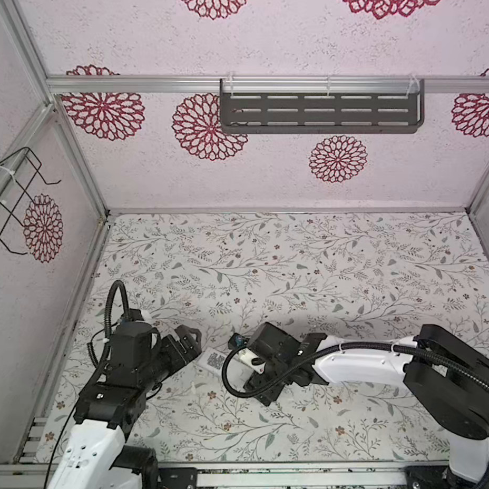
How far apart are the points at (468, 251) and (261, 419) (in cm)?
75.2
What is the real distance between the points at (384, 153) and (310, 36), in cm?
40.4
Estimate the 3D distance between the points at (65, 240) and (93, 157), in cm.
24.6
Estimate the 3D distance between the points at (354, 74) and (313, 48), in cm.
12.2
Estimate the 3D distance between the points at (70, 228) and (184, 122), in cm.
43.9
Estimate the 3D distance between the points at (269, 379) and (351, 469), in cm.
24.6
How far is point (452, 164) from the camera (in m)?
1.16
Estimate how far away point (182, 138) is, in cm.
108.8
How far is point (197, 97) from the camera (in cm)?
99.4
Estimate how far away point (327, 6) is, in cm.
83.2
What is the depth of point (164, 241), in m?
1.16
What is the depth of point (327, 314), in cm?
100.4
